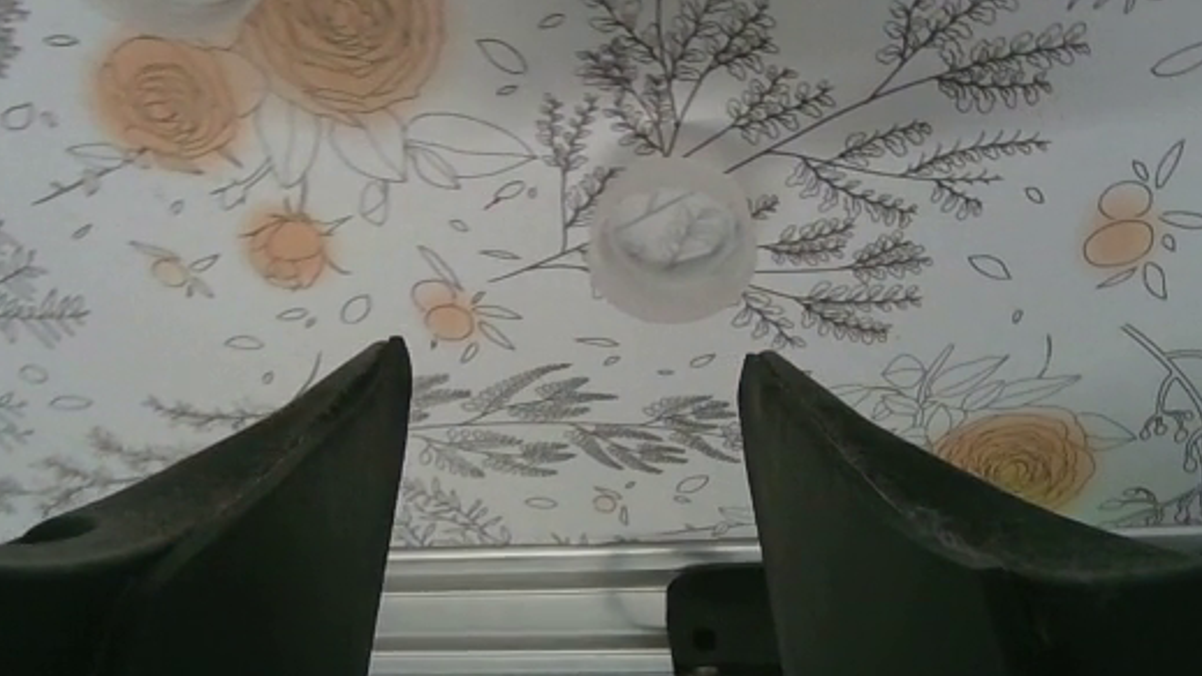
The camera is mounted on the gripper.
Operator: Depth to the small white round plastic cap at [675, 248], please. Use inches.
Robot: 7.4 in or so.
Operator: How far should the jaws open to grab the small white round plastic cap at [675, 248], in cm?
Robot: About 3.4 cm.
